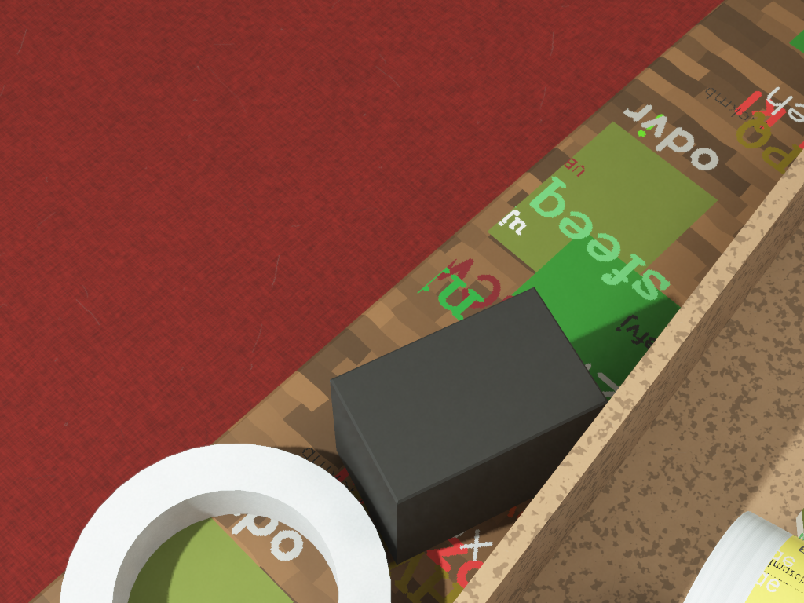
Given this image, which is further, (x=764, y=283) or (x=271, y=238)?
(x=271, y=238)

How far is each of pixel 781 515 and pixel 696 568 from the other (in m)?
0.038

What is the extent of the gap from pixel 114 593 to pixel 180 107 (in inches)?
38.32

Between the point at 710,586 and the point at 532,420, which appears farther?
the point at 532,420

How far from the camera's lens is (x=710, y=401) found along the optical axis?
507 millimetres

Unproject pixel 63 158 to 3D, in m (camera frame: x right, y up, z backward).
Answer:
(-0.338, 0.143, -1.335)

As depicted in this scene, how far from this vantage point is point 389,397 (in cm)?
44.1

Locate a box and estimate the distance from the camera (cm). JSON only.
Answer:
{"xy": [462, 422], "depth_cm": 43.7}

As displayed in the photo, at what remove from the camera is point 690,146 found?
0.568m

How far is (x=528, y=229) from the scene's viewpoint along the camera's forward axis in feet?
1.796

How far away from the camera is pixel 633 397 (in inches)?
16.85

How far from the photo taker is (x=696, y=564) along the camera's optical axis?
0.476 metres

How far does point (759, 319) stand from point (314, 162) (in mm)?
855

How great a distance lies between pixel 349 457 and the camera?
47.5cm

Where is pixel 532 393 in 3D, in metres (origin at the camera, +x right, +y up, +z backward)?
(0.043, -0.031, -0.442)

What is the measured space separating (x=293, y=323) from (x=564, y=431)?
81.6cm

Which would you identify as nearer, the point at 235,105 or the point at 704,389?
the point at 704,389

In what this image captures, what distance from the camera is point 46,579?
1.125 metres
